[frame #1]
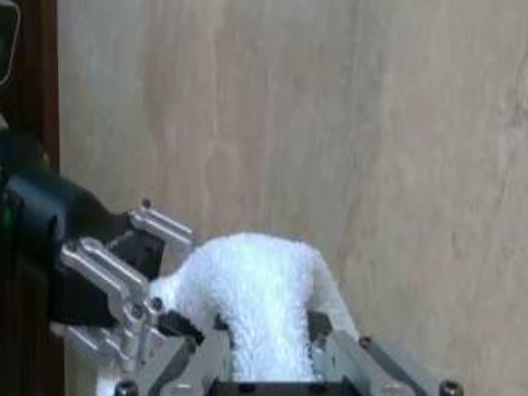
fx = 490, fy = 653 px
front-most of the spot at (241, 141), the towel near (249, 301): The towel near (249, 301)
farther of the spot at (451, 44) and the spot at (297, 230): The spot at (297, 230)
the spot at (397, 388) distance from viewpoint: 0.131 m
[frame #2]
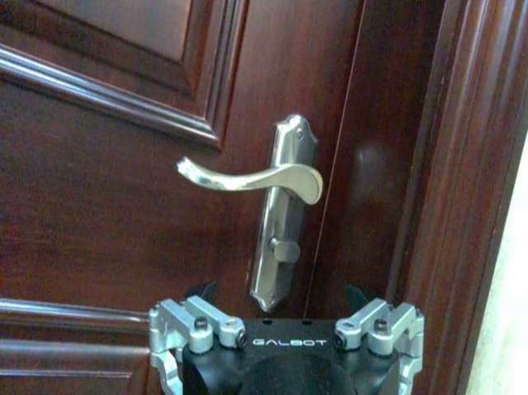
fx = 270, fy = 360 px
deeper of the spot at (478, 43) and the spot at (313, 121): The spot at (313, 121)
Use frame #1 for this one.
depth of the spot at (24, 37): 0.380 m
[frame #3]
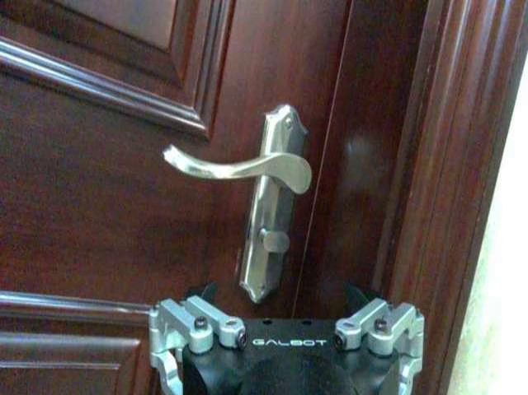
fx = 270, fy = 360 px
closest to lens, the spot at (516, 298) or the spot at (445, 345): The spot at (445, 345)
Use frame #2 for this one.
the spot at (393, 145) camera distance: 0.220 m
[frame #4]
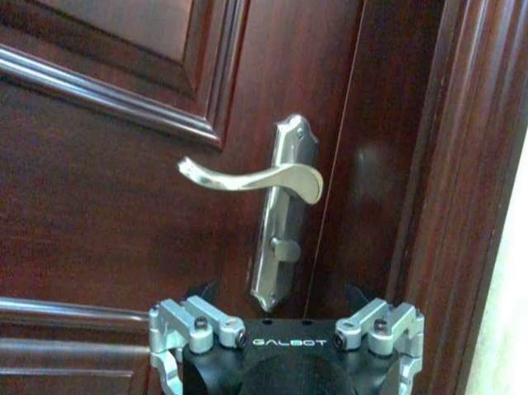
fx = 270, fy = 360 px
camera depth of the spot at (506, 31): 0.188 m
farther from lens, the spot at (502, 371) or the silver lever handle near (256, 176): The spot at (502, 371)
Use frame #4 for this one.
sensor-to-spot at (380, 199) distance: 0.227 m
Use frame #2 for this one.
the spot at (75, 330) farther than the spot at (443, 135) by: 0.047 m
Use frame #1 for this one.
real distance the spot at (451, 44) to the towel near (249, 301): 0.239 m
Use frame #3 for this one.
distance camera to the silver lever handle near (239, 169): 0.216 m
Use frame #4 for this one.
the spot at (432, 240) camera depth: 0.195 m
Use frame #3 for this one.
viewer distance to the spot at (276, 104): 0.271 m
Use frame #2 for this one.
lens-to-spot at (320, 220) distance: 0.294 m
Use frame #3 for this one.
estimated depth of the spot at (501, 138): 0.196 m
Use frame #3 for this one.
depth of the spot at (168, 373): 0.147 m
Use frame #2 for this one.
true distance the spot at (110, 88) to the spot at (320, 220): 0.222 m
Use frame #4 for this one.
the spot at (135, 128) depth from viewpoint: 0.235 m
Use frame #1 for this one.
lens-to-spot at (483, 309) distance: 0.382 m
